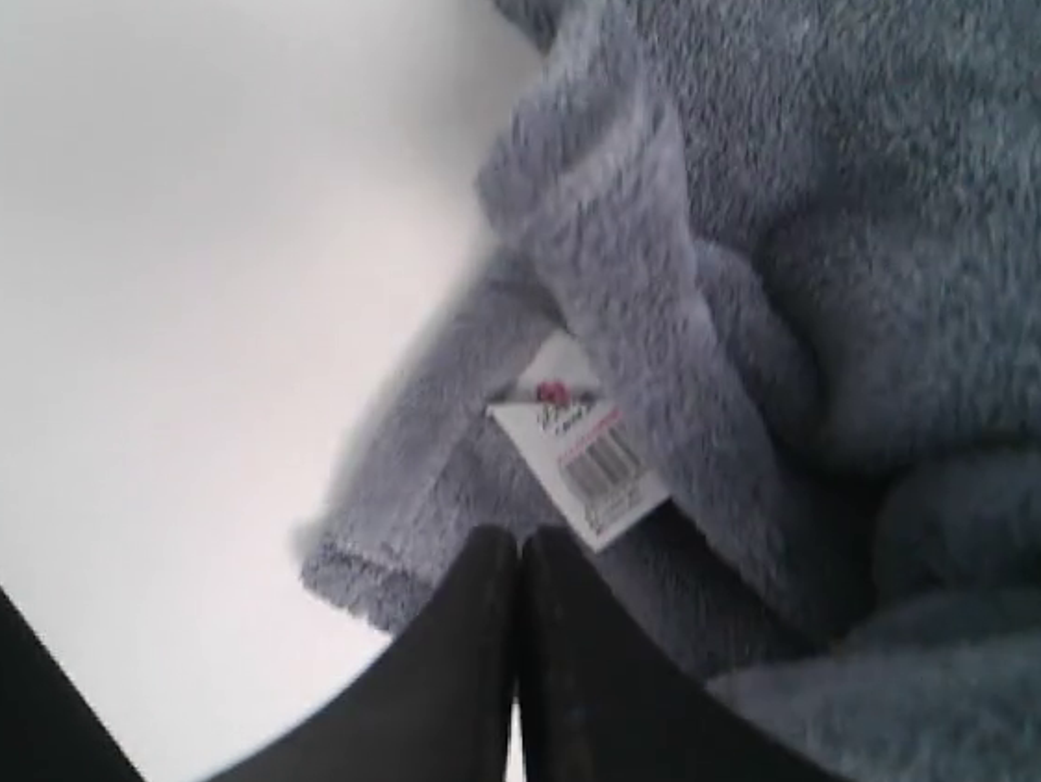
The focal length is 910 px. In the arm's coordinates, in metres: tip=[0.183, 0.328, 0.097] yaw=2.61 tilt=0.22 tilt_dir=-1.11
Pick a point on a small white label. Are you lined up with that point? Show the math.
Small white label: pixel (584, 451)
Going straight down, the gripper lands at: (579, 447)
Gap right in the image ~ 0.001 m
Gap up in the image ~ 0.000 m
Image right, in the arm's axes = (cos(yaw), sin(yaw)) = (cos(2.61), sin(2.61)) = (-0.862, 0.507)
Image up, in the arm's axes = (-sin(yaw), cos(yaw)) = (-0.507, -0.862)
Move = gap right * image right + gap up * image up = 0.001 * (-0.862, 0.507) + 0.000 * (-0.507, -0.862) = (-0.001, 0.001) m
Target = tip + move = (0.183, 0.328) + (-0.001, 0.001) = (0.182, 0.329) m
Distance to move = sqrt((-0.001)**2 + 0.001**2) = 0.001 m
Lined up (within 0.02 m)? 0.001 < 0.02, so yes
